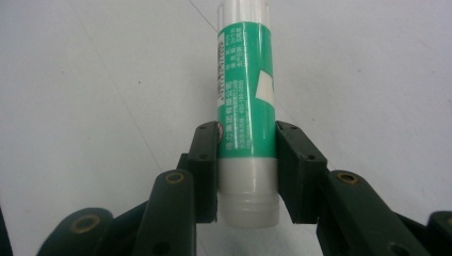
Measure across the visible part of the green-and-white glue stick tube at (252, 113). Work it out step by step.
True span ~ 2.2 cm
Edges: (219, 114), (274, 113)
Span in the image = sqrt((274 - 219)**2 + (114 - 113)**2) = 55 px
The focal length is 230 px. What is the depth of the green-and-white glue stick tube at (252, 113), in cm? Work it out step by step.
Depth = focal length * true span / span in the image = 230 * 2.2 / 55 = 9.2 cm
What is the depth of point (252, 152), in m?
0.087
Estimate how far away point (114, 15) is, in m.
0.211
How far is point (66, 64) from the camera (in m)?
0.198
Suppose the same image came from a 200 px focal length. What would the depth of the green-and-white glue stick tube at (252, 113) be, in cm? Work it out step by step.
Depth = focal length * true span / span in the image = 200 * 2.2 / 55 = 8.0 cm
